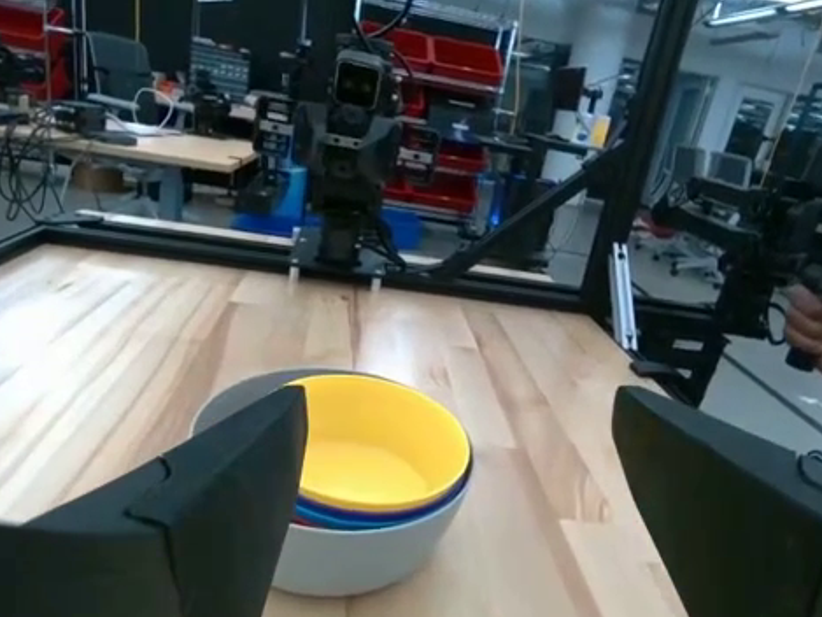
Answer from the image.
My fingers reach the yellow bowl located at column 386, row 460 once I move 1.1 inches left, 6.5 inches down and 9.0 inches forward.
